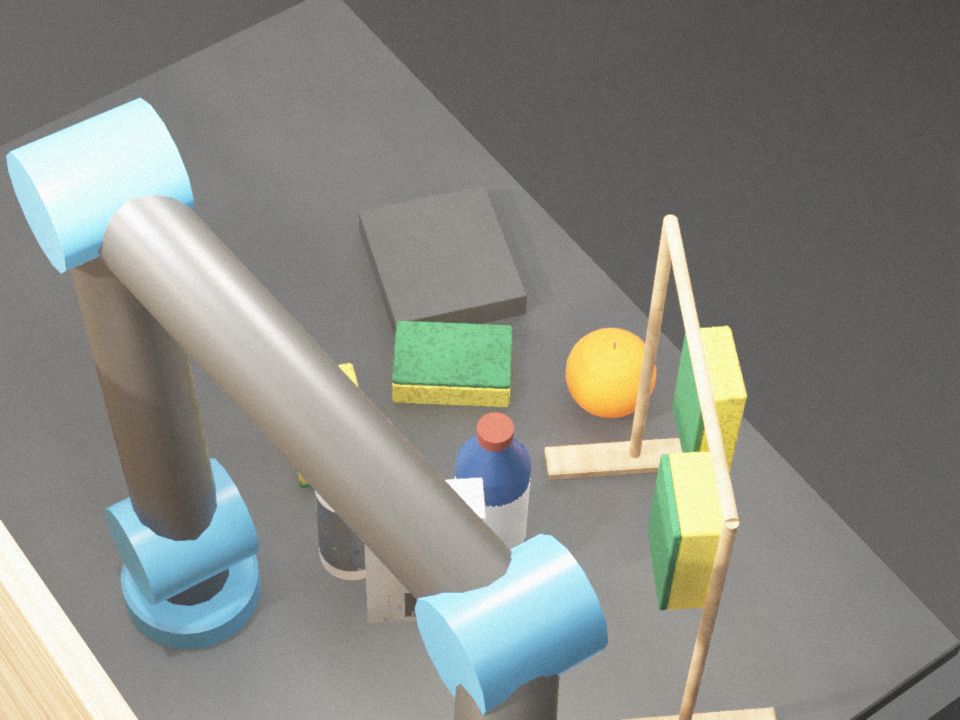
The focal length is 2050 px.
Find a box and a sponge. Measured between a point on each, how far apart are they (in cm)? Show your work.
Box: at (442, 260), depth: about 195.9 cm
Sponge: at (452, 364), depth: about 188.0 cm
Difference across the image: about 10.0 cm
Depth difference = 195.9 - 188.0 = 7.9 cm
Distance = sqrt(difference across the image^2 + depth difference^2) = sqrt(10.0^2 + 7.9^2) = 12.7 cm
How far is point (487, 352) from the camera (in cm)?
188.9
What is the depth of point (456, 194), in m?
2.009
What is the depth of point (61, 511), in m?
1.818
